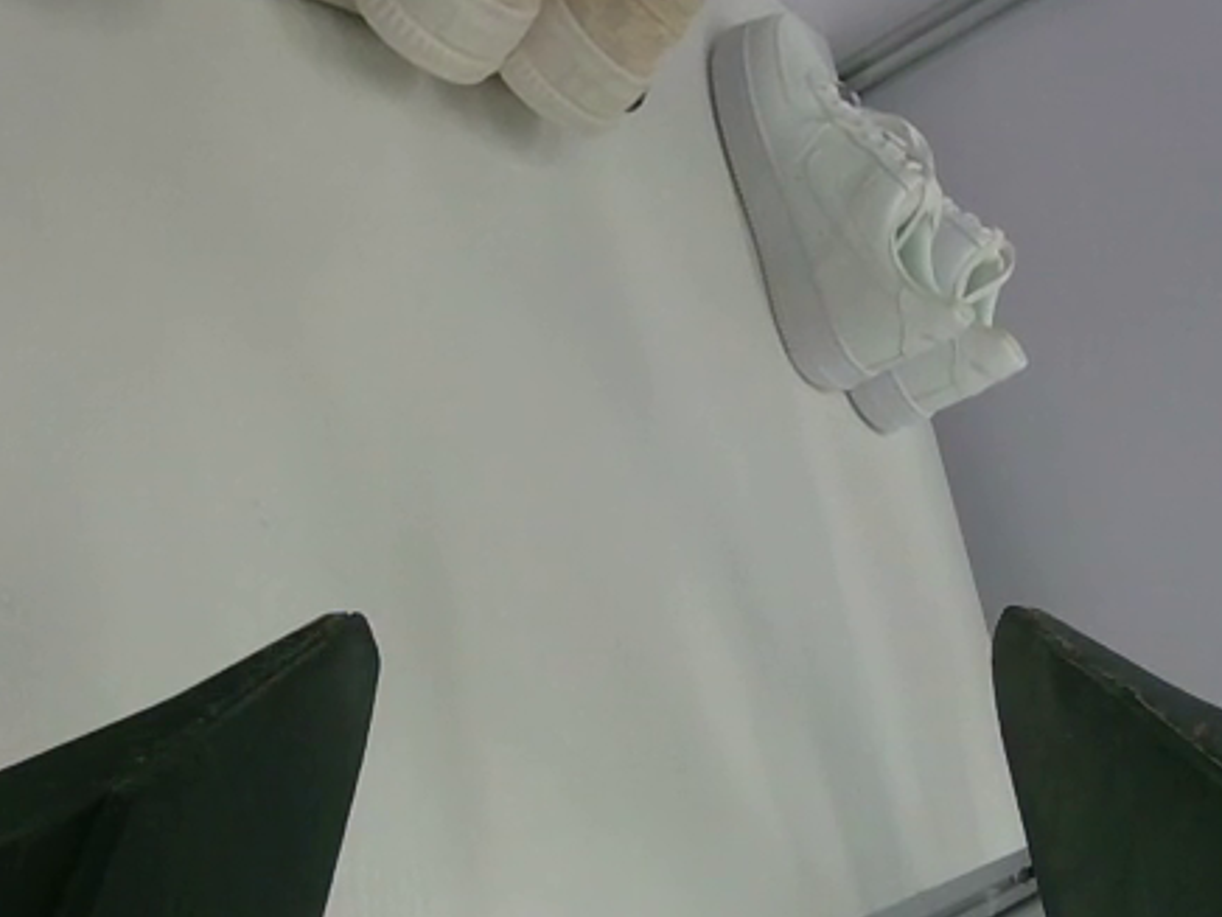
Does the width of the white sneaker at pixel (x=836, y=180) fall short of 8 centimeters? -> no
Does the white sneaker need moving right or left to be centred horizontally in the frame? -> left
